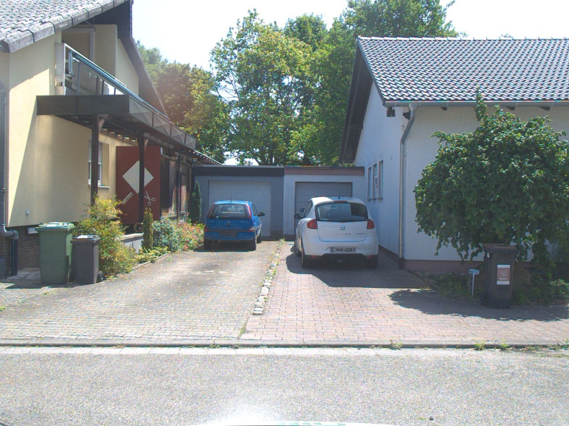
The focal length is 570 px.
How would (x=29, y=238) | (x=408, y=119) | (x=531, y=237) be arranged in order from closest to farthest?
(x=531, y=237)
(x=29, y=238)
(x=408, y=119)

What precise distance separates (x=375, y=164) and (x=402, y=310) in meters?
11.0

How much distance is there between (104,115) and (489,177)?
776 cm

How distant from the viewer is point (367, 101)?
20.8m

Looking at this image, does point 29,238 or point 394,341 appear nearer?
point 394,341

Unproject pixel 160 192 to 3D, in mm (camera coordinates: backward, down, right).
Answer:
(-17252, -578, -3730)

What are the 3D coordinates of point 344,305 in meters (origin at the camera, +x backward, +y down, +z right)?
(-8.75, 1.35, 0.91)

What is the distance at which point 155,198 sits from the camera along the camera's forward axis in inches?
680

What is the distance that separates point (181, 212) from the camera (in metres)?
19.9

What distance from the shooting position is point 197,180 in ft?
73.3

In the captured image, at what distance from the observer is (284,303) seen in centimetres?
895

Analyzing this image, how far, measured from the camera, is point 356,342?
6575mm

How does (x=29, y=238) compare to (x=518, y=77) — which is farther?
(x=518, y=77)

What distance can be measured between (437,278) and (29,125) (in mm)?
8378

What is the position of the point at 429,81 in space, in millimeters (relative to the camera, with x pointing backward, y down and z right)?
(-13552, -2952, 3396)

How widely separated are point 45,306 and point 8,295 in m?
1.32

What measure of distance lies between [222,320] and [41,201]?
21.1 ft

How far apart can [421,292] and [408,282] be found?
117cm

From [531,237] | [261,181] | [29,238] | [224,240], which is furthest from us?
[261,181]

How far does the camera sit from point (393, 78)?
1383 centimetres

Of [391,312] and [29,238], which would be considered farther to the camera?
[29,238]

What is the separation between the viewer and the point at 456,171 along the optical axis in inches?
370

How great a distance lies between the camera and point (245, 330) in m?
7.07
